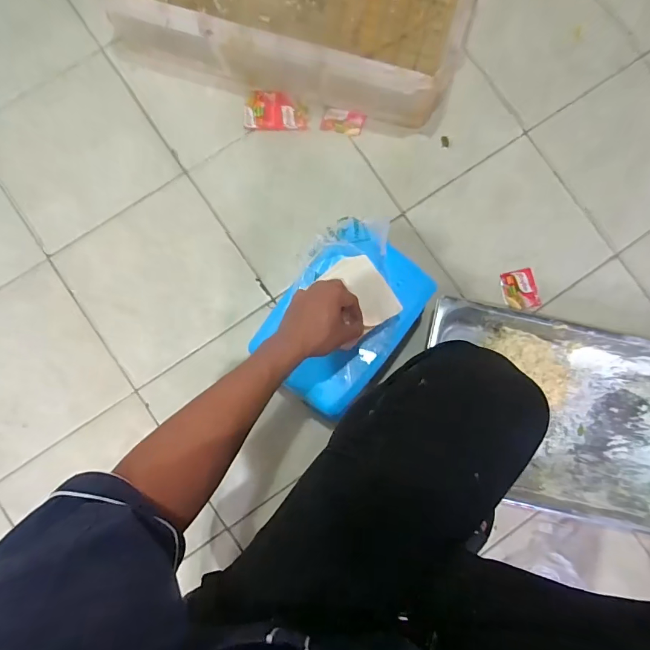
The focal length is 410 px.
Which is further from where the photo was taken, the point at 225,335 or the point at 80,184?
the point at 80,184

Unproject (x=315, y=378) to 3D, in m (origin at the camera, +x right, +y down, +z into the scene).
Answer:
(-0.013, 0.084, 0.607)

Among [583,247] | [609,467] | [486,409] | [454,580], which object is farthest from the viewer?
[583,247]

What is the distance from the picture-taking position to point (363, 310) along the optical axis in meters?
0.585

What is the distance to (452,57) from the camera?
0.758m

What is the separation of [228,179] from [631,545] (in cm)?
104.3

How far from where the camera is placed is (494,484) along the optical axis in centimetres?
33.8

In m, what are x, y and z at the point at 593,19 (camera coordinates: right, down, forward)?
(0.555, -0.621, 0.892)

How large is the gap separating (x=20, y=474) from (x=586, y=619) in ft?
3.021

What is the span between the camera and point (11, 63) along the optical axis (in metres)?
0.983

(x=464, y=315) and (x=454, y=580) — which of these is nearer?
(x=454, y=580)

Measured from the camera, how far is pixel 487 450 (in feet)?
1.132

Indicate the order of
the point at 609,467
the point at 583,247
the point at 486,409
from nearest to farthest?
the point at 486,409
the point at 609,467
the point at 583,247

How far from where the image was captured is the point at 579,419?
735 mm

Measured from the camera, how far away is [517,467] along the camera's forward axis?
12.99 inches

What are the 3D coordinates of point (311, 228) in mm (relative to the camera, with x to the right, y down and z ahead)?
(-23, -178, 803)

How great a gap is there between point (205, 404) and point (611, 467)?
74.8 centimetres

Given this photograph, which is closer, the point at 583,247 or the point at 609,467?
the point at 609,467

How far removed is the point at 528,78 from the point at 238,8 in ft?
2.039

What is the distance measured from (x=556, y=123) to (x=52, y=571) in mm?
1098

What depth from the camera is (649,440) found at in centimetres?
71.8

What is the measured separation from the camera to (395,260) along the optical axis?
2.100 ft

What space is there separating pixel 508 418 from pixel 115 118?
0.922 meters
